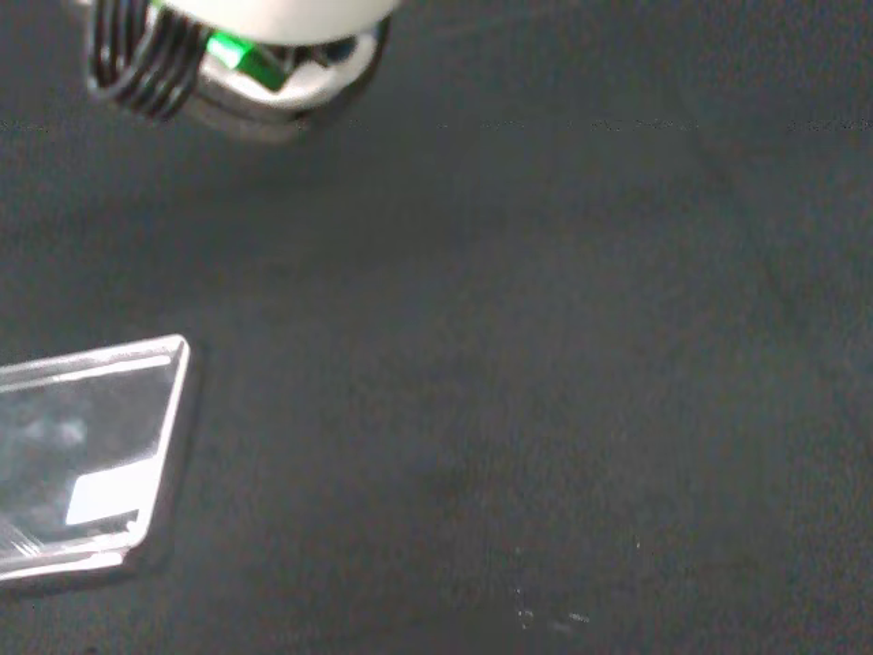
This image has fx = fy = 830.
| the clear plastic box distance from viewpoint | 330 mm |
